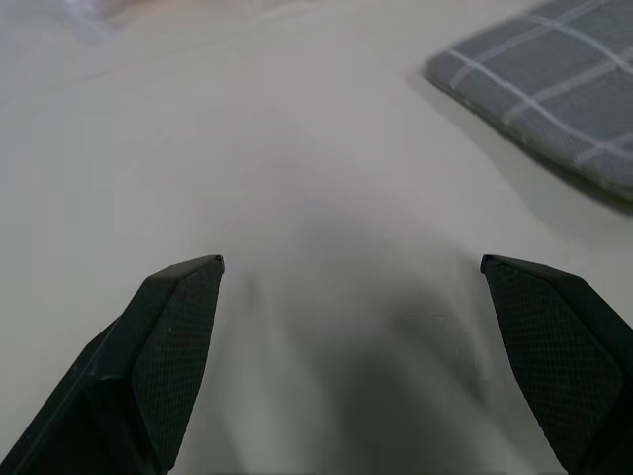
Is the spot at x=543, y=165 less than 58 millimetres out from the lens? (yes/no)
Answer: No
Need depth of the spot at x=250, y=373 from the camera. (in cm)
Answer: Approximately 10.8 centimetres
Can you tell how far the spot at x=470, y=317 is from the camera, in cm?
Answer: Approximately 11.0 centimetres
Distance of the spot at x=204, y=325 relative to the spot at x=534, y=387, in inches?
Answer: Approximately 2.8 inches
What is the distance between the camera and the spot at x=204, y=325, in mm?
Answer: Approximately 89 millimetres
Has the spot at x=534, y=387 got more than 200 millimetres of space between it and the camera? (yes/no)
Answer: No
